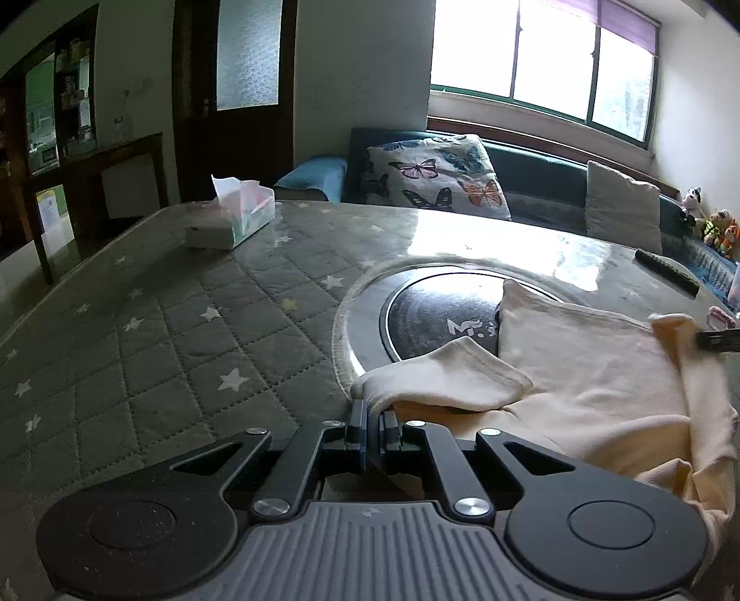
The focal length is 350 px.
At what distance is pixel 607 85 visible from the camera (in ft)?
5.914

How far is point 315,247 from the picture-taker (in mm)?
438

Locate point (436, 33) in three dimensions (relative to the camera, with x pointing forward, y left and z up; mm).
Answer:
(1841, -476, 2181)

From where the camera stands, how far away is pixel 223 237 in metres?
0.410

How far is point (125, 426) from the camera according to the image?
0.196 metres

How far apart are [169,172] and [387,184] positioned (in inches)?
62.54

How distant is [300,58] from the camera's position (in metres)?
1.487

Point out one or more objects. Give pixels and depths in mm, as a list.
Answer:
- round black inset [429, 315]: 336 mm
- grey quilted star cover [184, 323]: 295 mm
- butterfly cushion [440, 175]: 1445 mm
- tissue box [231, 217]: 398 mm
- sleeve [443, 378]: 226 mm
- cream garment [588, 370]: 269 mm

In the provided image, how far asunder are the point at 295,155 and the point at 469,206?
1087mm

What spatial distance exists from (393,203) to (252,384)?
52.88 inches

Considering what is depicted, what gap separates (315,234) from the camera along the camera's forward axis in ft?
1.558

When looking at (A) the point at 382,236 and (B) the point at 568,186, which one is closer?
(A) the point at 382,236

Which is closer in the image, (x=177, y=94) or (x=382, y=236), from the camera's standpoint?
(x=382, y=236)

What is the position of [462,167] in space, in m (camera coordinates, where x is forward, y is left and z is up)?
(1.483, -0.428, 0.752)

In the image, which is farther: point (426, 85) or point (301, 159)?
point (301, 159)

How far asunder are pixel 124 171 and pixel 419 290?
8.529ft

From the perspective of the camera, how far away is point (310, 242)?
17.75 inches

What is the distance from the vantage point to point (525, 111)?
2.010 m
